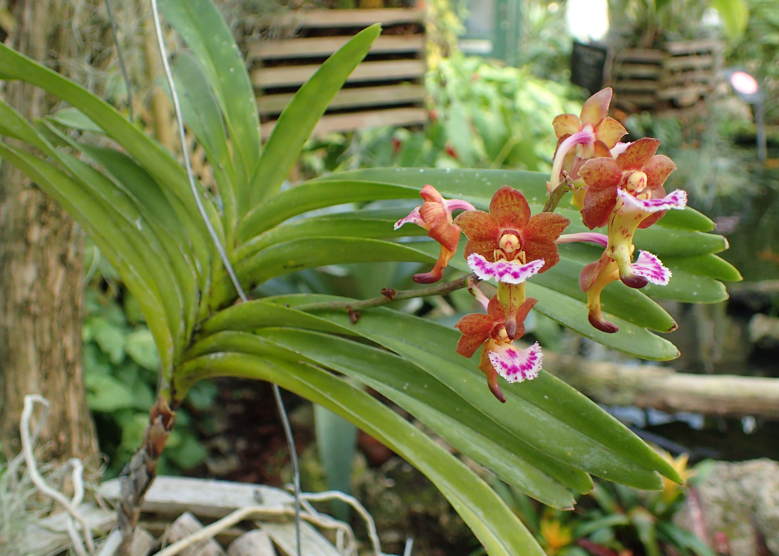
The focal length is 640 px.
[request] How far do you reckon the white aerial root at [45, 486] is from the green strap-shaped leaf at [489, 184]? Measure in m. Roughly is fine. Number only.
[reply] 0.36
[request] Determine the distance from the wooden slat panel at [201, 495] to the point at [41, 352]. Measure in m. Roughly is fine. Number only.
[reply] 0.19
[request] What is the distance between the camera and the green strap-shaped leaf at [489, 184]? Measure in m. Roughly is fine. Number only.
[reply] 0.37
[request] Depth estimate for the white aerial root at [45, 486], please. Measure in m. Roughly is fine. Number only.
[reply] 0.44
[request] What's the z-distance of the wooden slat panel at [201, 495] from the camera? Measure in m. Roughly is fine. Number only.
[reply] 0.51
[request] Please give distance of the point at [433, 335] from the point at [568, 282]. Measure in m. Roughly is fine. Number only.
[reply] 0.08
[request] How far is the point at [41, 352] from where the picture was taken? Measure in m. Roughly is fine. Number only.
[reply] 0.55
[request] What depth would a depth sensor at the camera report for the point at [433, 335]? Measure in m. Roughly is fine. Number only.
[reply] 0.35
